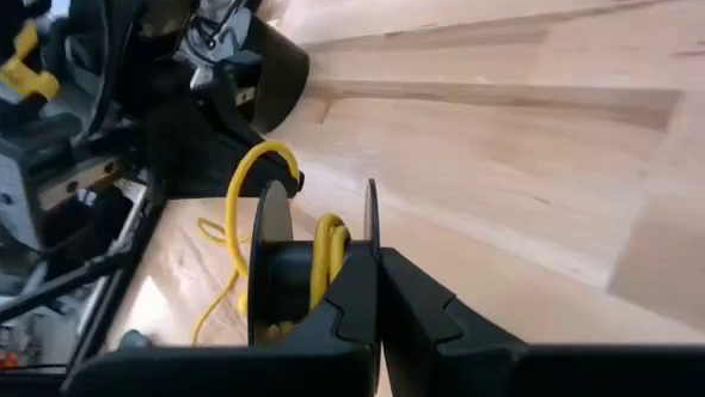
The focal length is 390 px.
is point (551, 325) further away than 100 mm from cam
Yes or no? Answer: Yes
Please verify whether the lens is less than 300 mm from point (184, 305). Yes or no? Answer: No
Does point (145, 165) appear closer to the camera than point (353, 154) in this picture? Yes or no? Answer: Yes
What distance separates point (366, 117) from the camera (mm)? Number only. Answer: 304
